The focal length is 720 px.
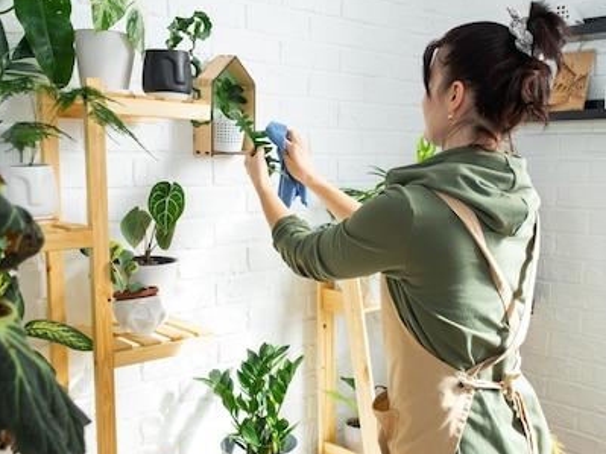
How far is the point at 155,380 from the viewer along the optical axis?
5.82 ft

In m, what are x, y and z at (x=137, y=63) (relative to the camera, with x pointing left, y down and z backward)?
(0.38, -0.37, -1.68)

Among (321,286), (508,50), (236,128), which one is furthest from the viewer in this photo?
(321,286)

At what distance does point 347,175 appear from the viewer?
2189 millimetres

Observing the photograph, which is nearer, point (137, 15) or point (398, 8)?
point (137, 15)

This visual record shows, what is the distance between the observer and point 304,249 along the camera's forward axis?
1.28 meters

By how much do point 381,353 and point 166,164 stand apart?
1.02 m

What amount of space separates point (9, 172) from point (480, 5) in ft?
5.79

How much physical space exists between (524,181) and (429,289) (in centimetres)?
27

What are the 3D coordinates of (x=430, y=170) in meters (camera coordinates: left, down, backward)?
(-0.21, -0.09, -1.20)

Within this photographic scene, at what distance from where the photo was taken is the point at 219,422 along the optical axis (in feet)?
6.26

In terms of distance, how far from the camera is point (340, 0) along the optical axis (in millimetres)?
2109

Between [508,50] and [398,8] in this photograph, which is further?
[398,8]

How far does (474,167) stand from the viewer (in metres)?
1.21

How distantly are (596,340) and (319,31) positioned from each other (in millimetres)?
1253

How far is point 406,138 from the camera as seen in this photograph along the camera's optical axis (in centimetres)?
237

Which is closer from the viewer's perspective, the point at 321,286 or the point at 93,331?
the point at 93,331

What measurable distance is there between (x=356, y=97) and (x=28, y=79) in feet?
3.64

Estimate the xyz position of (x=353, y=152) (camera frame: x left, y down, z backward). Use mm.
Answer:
(-154, -227, -2200)

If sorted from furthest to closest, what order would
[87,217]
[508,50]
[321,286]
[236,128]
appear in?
[321,286], [236,128], [87,217], [508,50]

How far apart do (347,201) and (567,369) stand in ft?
3.73

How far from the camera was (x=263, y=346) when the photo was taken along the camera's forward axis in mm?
1787

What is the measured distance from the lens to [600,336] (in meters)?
2.16
